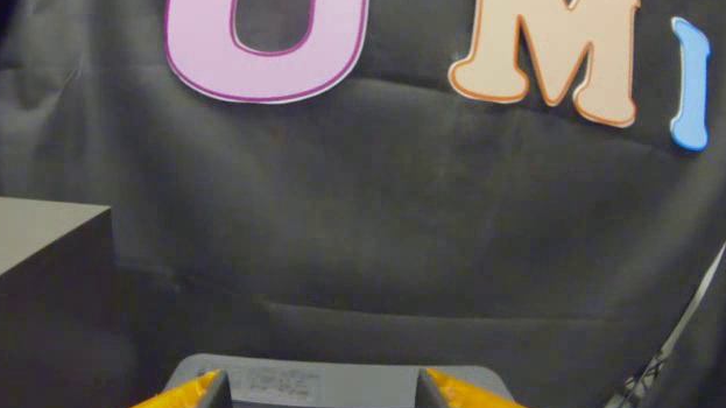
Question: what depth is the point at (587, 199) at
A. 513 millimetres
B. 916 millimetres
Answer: A

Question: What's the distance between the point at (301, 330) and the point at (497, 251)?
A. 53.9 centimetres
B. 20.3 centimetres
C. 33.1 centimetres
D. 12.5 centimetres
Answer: C

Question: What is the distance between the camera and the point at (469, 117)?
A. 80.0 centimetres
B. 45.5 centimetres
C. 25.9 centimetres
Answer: B

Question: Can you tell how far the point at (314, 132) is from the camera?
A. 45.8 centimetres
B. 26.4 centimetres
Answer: A

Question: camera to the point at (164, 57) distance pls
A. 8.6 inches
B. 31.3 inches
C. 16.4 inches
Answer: C

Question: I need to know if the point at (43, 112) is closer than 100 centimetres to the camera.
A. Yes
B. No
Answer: A

